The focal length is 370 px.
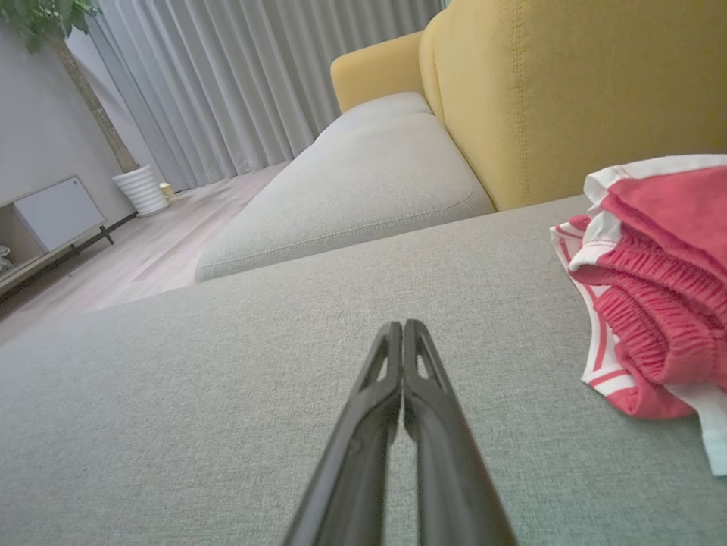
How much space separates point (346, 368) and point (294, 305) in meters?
0.114

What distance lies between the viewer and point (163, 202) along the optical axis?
11.635ft

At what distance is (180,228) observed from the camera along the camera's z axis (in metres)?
2.646

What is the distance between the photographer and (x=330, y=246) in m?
0.643

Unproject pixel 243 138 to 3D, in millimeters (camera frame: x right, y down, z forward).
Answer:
(-1157, -1301, 3860)

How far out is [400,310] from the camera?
11.10 inches

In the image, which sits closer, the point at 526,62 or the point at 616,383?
the point at 616,383

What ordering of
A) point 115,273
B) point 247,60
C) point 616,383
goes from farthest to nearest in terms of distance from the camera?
point 247,60 → point 115,273 → point 616,383

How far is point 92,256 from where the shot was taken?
266.8 cm

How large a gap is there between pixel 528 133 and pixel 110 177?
3.703 m

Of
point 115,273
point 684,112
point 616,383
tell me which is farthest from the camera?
point 115,273

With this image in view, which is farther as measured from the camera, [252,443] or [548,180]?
[548,180]

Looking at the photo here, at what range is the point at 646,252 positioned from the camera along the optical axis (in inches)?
6.69

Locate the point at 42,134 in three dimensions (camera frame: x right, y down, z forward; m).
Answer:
(-2.251, -0.966, 2.825)

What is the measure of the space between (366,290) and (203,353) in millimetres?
144

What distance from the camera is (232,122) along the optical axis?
379.9 cm

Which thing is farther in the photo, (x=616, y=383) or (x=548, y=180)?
(x=548, y=180)

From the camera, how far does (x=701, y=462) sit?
0.133 metres

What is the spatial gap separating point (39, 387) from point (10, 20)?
12.051 ft

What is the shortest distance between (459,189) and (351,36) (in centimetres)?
338.9

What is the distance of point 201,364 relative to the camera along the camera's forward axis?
0.303m

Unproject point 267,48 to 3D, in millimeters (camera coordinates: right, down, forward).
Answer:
(-831, -1960, 3499)

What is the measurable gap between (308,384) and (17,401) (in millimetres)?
311
